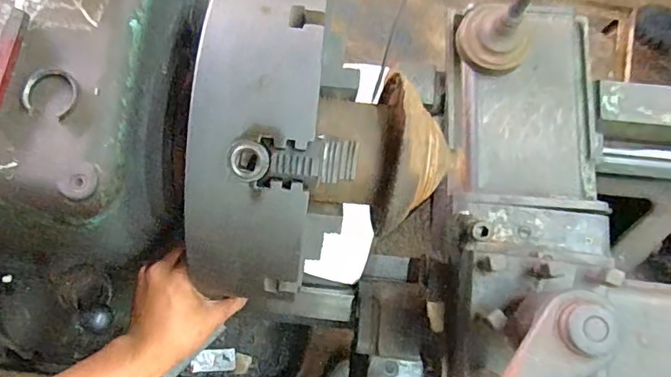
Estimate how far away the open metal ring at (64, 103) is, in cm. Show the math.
Edge pixels: (20, 95), (79, 94)
Actual size ≈ 4.6 cm
Size in the image = √((79 - 20)² + (95 - 94)²) = 59 px
Focal length ≈ 510 px
Distance from the camera = focal length × actual size / size in the image = 510 × 4.6 / 59 = 39.8 cm
